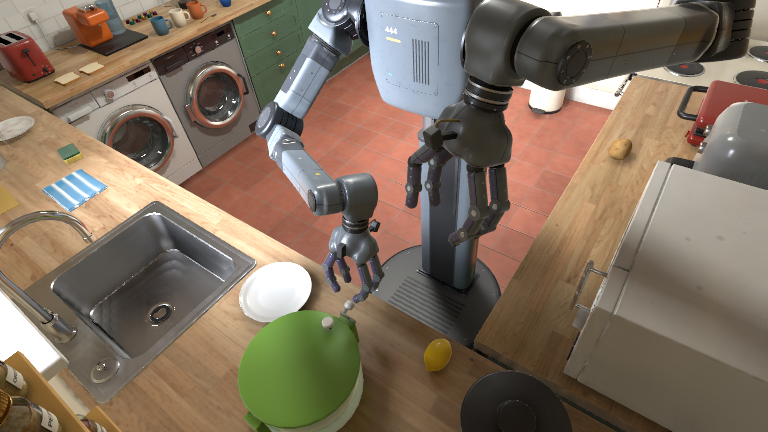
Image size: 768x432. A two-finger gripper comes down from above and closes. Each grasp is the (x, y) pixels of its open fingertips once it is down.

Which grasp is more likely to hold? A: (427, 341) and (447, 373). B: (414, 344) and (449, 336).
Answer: A

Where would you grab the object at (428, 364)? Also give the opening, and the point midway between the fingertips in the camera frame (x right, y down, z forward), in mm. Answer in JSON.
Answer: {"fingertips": [[420, 355], [455, 357]], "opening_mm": 82, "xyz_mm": [127, 331, 1018]}

